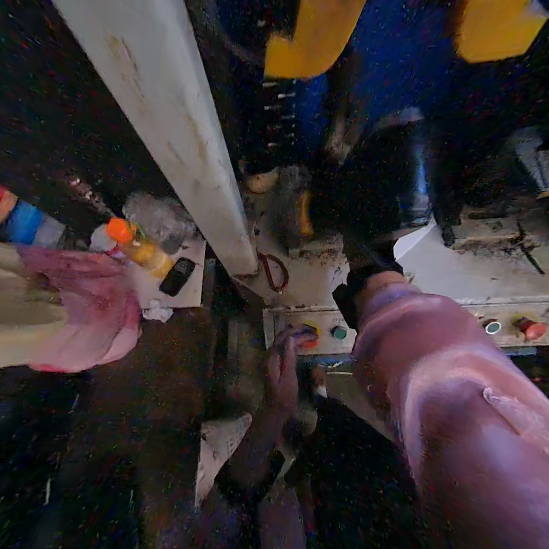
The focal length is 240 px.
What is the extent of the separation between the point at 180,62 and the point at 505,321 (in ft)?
2.33

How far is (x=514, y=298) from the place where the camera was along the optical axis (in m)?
0.49

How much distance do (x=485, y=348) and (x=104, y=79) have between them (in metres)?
0.36

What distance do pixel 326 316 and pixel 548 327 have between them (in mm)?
500

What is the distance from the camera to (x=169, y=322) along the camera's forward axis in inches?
25.66

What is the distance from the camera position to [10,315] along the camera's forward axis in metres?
0.41

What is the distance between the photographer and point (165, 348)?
2.094 ft

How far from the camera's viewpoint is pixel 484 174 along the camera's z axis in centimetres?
48.3

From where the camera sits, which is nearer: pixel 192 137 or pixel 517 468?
pixel 517 468

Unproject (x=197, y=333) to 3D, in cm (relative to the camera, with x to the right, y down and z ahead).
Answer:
(-21.4, 16.4, 65.7)

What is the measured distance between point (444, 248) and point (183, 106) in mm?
590

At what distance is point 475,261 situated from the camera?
54.1cm

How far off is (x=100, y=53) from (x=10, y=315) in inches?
18.96

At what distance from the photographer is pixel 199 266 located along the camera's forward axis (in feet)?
2.27

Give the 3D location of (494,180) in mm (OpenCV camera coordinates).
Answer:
(442, -189, 476)

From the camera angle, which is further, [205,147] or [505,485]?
[205,147]

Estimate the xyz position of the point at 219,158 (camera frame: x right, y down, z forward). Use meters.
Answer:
(-0.059, -0.125, 0.255)

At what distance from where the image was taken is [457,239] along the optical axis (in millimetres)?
537

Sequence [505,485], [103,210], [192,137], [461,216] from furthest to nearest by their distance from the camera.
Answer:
[103,210], [461,216], [192,137], [505,485]

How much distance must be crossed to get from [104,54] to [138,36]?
1.13 inches

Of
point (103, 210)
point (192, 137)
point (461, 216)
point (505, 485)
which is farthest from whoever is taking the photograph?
point (103, 210)

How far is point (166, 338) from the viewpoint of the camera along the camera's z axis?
0.64 metres

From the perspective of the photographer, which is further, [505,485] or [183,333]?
[183,333]
